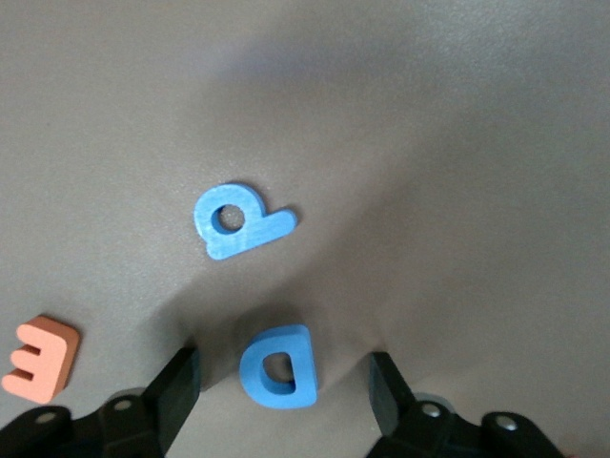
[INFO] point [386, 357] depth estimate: 14.4 centimeters
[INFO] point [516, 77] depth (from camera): 12.5 centimeters
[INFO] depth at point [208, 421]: 15.5 centimeters
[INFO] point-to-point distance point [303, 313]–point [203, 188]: 6.1 centimeters
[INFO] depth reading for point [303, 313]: 14.4 centimeters
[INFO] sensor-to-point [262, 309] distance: 14.4 centimeters
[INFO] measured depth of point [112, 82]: 12.9 centimeters
